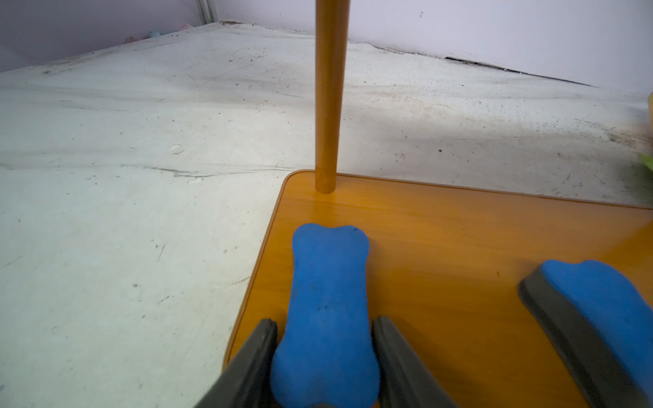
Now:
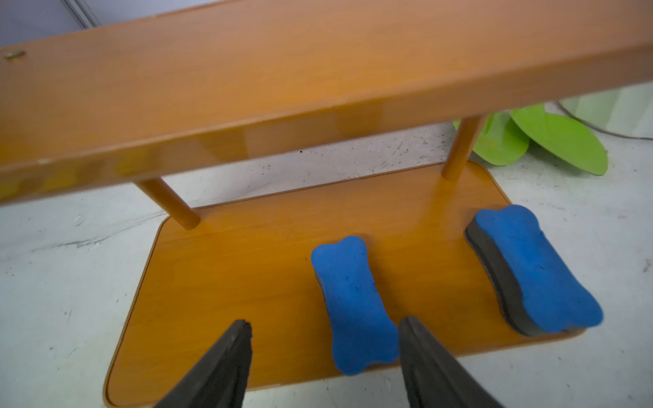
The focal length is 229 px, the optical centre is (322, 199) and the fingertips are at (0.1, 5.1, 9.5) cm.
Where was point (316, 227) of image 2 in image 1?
[499, 237]
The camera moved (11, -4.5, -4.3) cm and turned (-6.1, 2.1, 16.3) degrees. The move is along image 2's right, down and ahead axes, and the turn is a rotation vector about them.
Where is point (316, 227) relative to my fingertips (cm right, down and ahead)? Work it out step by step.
In image 1: (499, 237)
Lens distortion: small
Without the rotation = (499, 237) rotated by (6.1, -2.1, -16.3) degrees = (486, 164)
Shift in x = 486 - 316 = 170 px
Pixels from centre = 486 - 322 = 164 px
Depth = (focal length * move right - pixels from centre * move ahead) / shift = (229 * 11 - 164 * (-4.3)) / 170 = (2519 - (-705.2)) / 170 = 3224.2 / 170 = 19.0 cm
Right of the camera = (x - centre x) * depth / focal length = (316 - 322) * 19.0 / 229 = -0.5 cm
Down from the camera = (y - centre y) * depth / focal length = (227 - 199) * 19.0 / 229 = 2.3 cm
From the fingertips = (right, down, depth) - fingertips = (-0.5, 2.3, 19.0) - (0.1, 5.1, 9.5) = (-0.6, -2.8, 9.5) cm
Is that point where the fingertips would close? no
